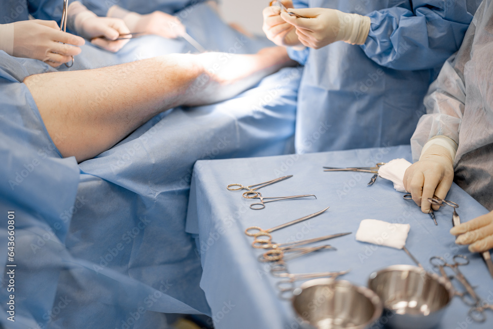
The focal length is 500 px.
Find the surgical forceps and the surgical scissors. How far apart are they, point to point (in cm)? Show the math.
Surgical forceps: at (279, 226), depth ~ 96.2 cm
Surgical scissors: at (293, 243), depth ~ 91.2 cm
Gap in the image plane ~ 3.3 cm
Depth gap = 96.2 - 91.2 = 5.0 cm
Straight-line distance = sqrt(gap in the image plane**2 + depth gap**2) = sqrt(3.3**2 + 5.0**2) = 6.0 cm
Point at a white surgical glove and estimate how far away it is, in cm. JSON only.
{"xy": [328, 26], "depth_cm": 122.5}
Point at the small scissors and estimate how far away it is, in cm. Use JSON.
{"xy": [252, 191], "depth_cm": 108.4}
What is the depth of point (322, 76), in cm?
141.3
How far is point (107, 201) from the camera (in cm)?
109.2
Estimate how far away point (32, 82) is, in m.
1.08
